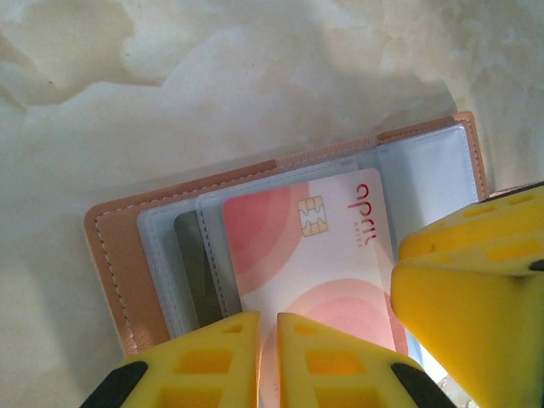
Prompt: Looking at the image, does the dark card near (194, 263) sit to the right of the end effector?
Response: no

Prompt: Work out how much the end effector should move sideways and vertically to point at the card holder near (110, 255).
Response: 41 millimetres to the left, then 23 millimetres up

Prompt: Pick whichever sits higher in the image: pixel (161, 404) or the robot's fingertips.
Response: the robot's fingertips

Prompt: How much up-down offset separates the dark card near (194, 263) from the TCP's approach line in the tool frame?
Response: 19 millimetres up

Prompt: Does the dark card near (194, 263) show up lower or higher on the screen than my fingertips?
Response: higher

